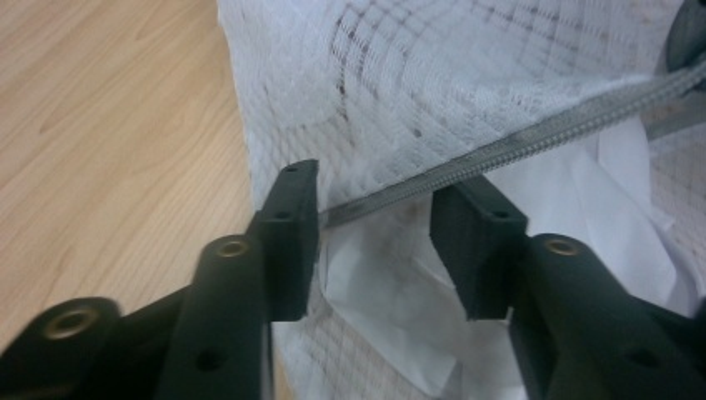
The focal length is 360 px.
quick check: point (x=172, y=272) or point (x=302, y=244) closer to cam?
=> point (x=302, y=244)
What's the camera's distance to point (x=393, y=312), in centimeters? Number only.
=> 15.3
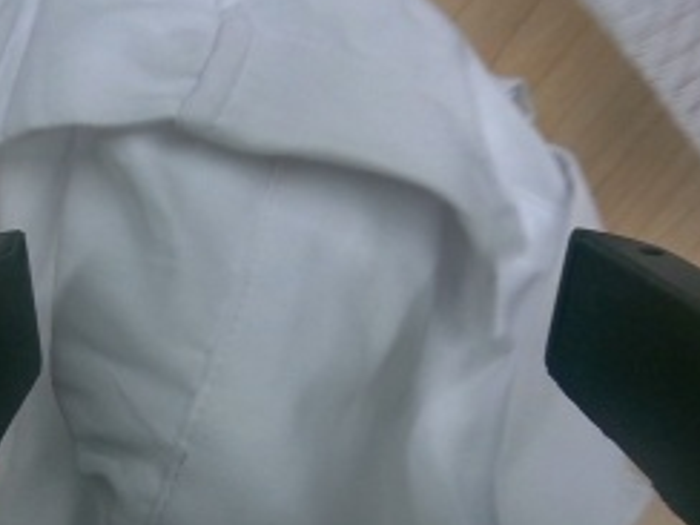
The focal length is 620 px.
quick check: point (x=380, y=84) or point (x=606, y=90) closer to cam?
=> point (x=380, y=84)
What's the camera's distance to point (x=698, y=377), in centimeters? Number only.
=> 7.4
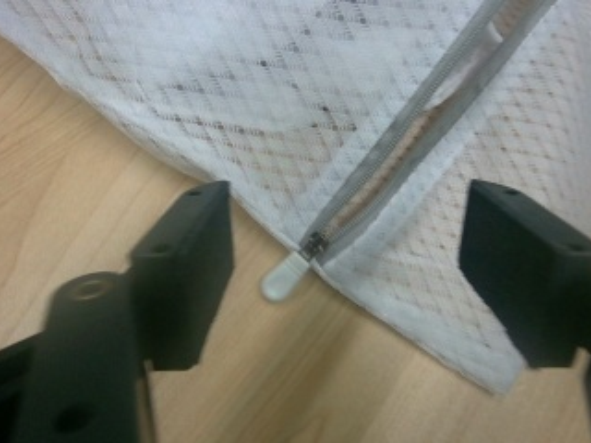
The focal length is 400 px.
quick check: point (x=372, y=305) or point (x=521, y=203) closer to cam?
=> point (x=521, y=203)
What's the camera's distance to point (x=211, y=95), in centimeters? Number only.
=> 15.0
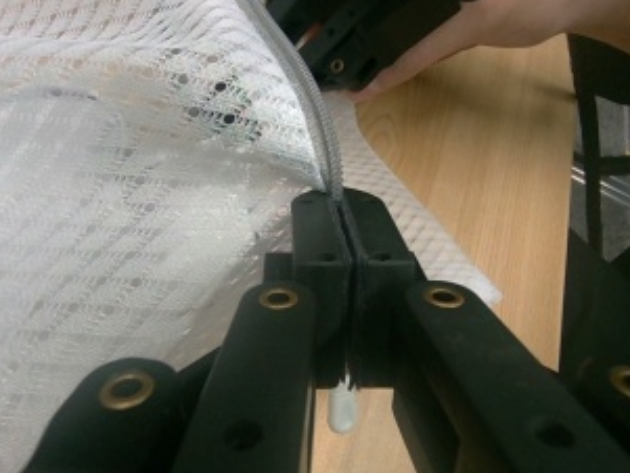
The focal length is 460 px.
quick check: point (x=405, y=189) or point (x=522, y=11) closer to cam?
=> point (x=522, y=11)
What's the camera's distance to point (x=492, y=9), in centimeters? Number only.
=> 19.3
